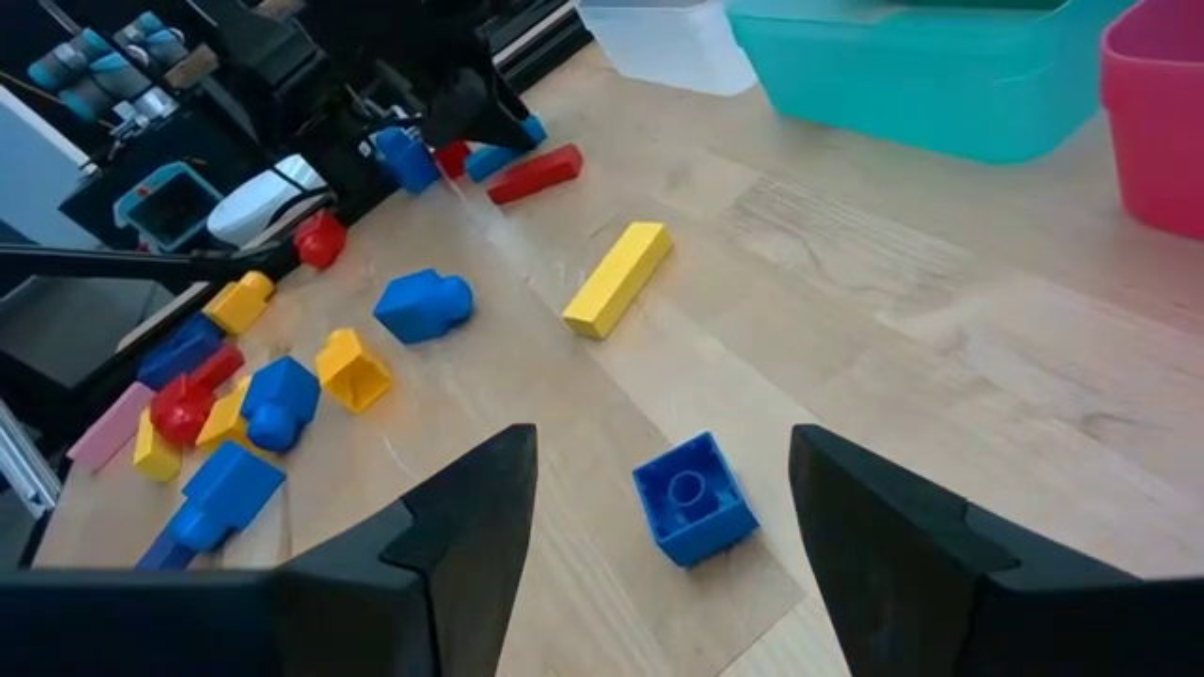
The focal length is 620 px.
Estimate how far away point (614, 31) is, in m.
0.473
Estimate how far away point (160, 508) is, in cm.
41.5
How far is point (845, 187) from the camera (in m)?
0.302
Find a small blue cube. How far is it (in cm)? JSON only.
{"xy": [687, 499], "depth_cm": 21.5}
